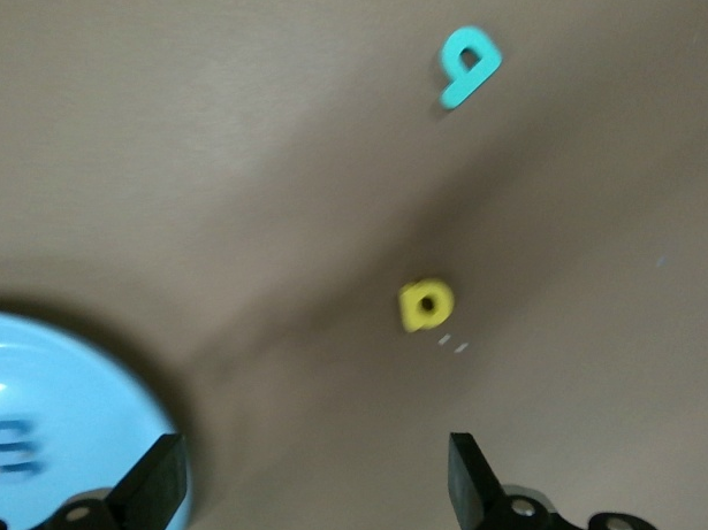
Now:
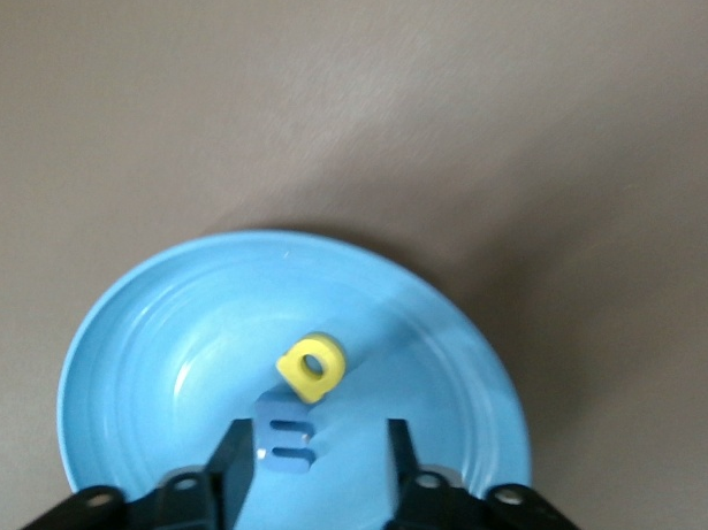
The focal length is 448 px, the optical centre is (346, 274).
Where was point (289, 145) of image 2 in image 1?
out of view
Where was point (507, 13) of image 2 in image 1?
[130, 137]
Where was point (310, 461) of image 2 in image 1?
[36, 473]
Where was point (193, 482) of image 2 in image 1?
on the gripper
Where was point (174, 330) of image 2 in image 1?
out of view
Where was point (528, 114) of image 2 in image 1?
[160, 209]
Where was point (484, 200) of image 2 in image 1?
[140, 271]
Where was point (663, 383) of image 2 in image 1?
[294, 392]
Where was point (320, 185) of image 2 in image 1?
[10, 262]
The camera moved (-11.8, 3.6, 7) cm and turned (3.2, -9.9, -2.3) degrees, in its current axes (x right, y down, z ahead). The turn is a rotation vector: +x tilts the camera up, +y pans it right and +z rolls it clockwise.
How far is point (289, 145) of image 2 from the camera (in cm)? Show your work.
In image 1: out of view, so can't triangulate
Estimated depth: about 17.6 cm
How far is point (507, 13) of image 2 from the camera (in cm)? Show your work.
In image 1: (130, 137)
Lens distortion: small
Corrected for the turn = (130, 137) rotated by (-3.2, 9.9, 2.3) degrees = (226, 165)
Disparity in x = 226 - 507 = -281 px
Pixels from centre = 226 - 346 = -120 px
Depth = (focal length * move right - pixels from centre * move ahead) / disparity = (448 * (-11.8) - (-120) * 7) / (-281) = (-5286.4 - (-840)) / (-281) = -4446.4 / (-281) = 15.8 cm
